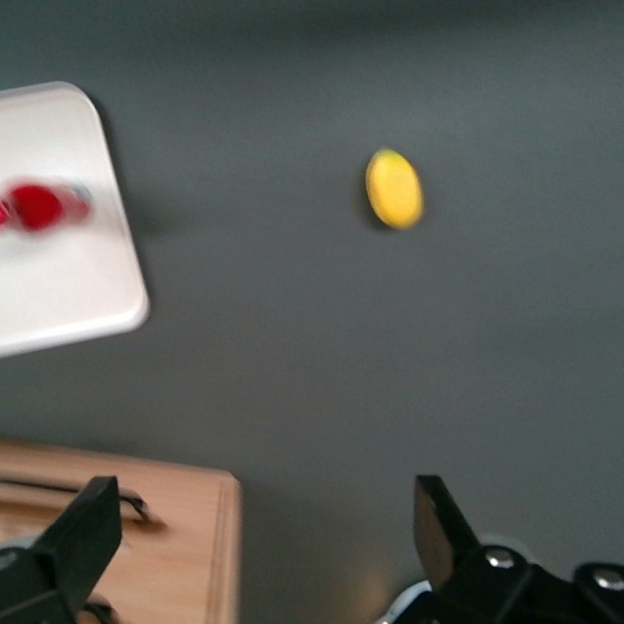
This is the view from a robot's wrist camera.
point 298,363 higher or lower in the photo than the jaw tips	Higher.
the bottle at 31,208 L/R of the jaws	Left.
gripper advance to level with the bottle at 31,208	31 centimeters.
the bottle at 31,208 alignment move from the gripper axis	Left: 23 centimeters and up: 11 centimeters.
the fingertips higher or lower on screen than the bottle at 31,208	Lower.
